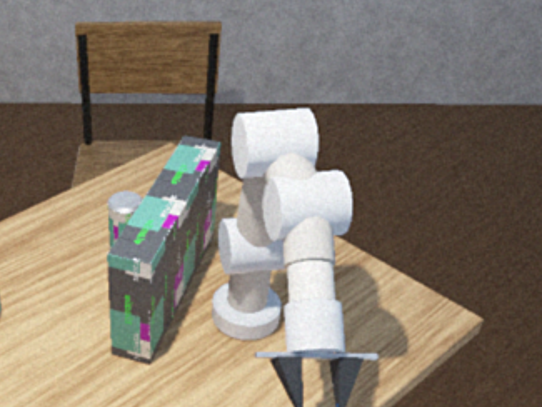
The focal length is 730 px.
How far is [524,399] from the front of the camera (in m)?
2.258

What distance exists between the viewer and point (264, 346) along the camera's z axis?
1.034 m

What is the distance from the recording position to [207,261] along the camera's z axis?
3.851ft

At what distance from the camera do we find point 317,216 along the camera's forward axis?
84.1 cm

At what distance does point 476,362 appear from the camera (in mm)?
2357

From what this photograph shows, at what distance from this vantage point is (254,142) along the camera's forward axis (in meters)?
0.841

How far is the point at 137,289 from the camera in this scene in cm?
90.2

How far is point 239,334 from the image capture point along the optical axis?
1029 mm

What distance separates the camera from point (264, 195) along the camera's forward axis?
2.911 ft
